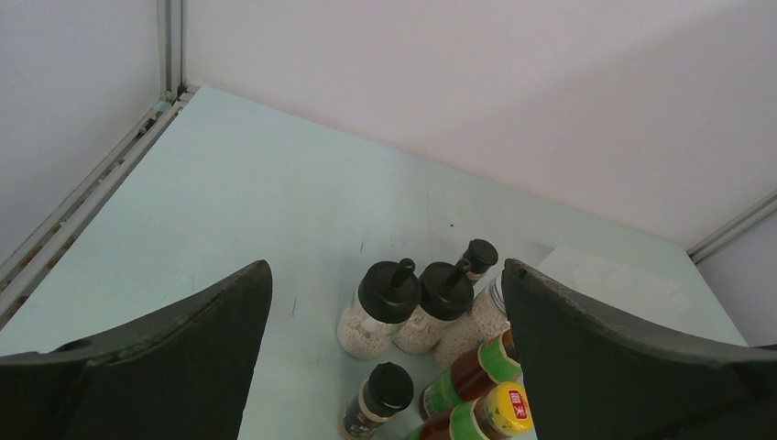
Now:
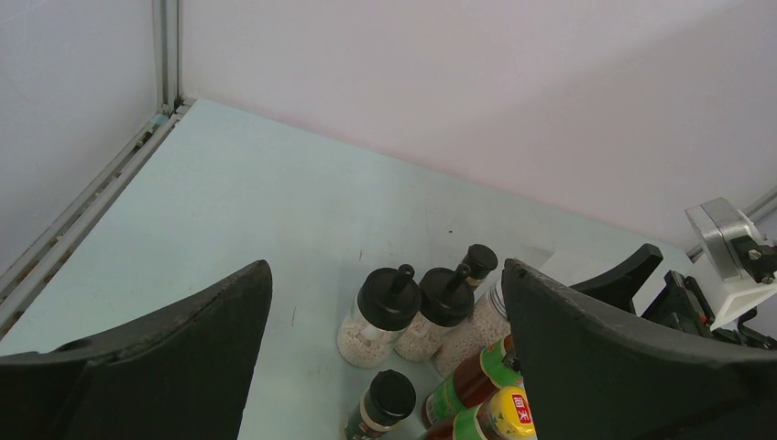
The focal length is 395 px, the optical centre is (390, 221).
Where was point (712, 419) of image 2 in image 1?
on the gripper
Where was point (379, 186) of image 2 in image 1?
[382, 178]
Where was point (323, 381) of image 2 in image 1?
[323, 371]
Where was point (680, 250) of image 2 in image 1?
[680, 248]
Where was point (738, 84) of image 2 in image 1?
[745, 83]
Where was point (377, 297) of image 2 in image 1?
[378, 290]
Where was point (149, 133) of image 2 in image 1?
[152, 120]
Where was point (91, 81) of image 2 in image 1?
[94, 67]
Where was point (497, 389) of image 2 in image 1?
[494, 384]
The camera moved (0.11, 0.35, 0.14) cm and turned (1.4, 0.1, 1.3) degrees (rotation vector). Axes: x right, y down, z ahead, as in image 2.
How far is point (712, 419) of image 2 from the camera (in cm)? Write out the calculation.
In image 1: it moves with the camera, so can't triangulate
Estimated depth ≈ 5.6 cm
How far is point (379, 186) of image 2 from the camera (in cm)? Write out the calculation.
In image 1: (382, 178)
Lens distortion: small
With the camera's turn undone = (382, 178) rotated by (-1.4, -0.1, -1.3) degrees = (380, 188)
Disparity in y = 188 − 186 = 2 px, too small to triangulate
Estimated depth ≈ 68.9 cm
